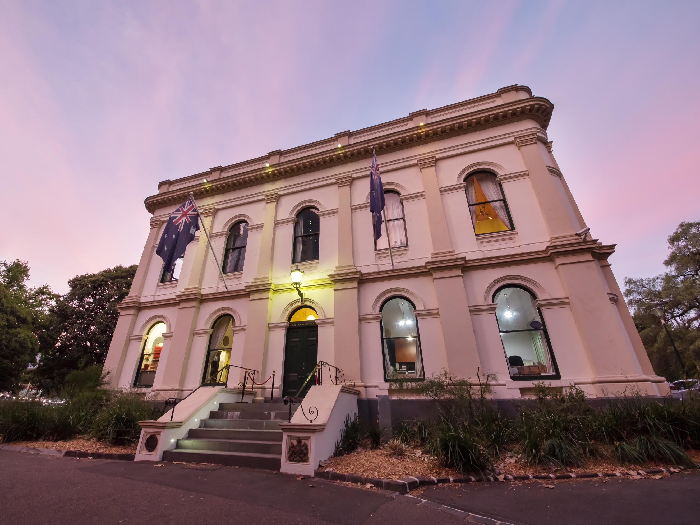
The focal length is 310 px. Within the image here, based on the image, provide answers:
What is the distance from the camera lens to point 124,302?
43.1 ft

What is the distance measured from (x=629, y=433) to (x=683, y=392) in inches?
196

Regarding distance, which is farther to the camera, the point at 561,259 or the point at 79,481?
the point at 561,259

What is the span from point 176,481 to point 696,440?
9233 mm

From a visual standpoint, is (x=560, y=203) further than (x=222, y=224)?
No

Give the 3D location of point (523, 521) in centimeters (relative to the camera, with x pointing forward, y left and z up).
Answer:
(372, -201, -301)

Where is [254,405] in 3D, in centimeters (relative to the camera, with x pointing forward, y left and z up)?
(863, 270, -398)

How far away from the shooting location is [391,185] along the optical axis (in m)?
12.5

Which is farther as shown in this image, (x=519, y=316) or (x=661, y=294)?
(x=661, y=294)

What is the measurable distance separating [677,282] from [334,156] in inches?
1223

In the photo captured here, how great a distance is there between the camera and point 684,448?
5.89 m

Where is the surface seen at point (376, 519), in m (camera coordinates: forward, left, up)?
(3.77, -0.31, -3.08)

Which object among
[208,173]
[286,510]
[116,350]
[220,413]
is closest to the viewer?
[286,510]

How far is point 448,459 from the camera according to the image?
549 cm

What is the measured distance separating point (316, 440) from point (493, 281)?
694 centimetres

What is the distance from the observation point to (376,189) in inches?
407

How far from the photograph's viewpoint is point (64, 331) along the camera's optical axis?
19.3 metres

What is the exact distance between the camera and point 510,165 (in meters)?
11.5

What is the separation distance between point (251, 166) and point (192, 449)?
12.3 metres

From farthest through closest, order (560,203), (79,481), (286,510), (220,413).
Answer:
1. (560,203)
2. (220,413)
3. (79,481)
4. (286,510)

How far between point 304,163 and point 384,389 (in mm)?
9737

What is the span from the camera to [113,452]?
684 centimetres

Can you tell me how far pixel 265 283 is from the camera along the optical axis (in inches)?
457
